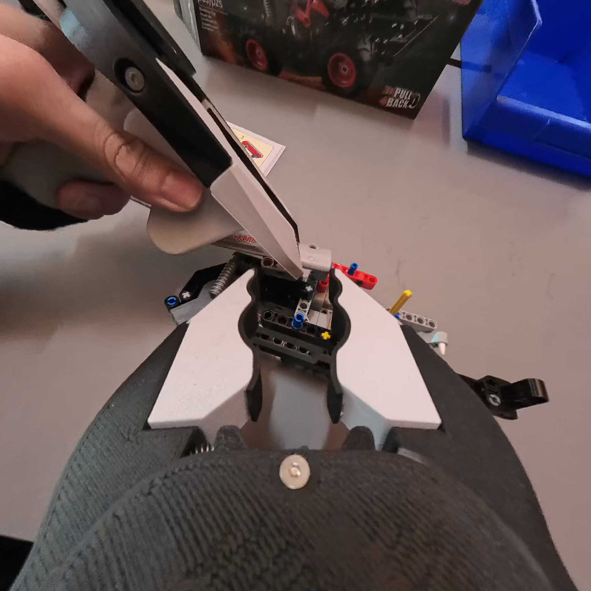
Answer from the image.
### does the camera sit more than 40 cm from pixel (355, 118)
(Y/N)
N

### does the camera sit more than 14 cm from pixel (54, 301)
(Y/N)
Y

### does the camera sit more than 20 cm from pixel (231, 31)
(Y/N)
Y

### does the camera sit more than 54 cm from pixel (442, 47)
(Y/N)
N

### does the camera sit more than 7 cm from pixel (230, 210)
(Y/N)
Y

